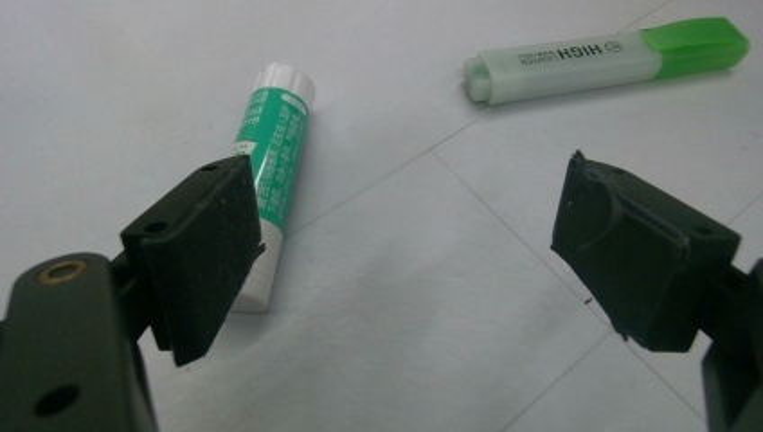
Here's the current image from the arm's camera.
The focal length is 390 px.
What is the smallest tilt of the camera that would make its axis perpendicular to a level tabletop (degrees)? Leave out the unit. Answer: 29
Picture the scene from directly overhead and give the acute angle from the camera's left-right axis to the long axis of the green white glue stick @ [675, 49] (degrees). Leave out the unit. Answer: 9
